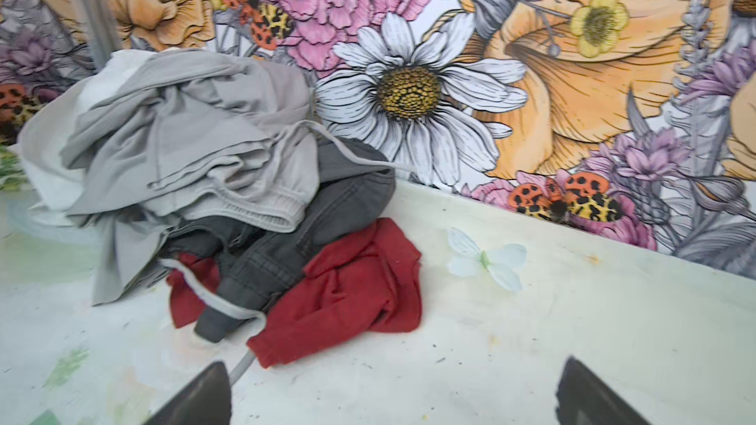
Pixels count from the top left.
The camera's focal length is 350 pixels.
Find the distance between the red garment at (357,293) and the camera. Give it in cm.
33.4cm

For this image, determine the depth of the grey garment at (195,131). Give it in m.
0.412m

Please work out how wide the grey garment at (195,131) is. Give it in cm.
28.5cm

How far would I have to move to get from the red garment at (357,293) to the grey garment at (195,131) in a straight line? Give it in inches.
10.5in

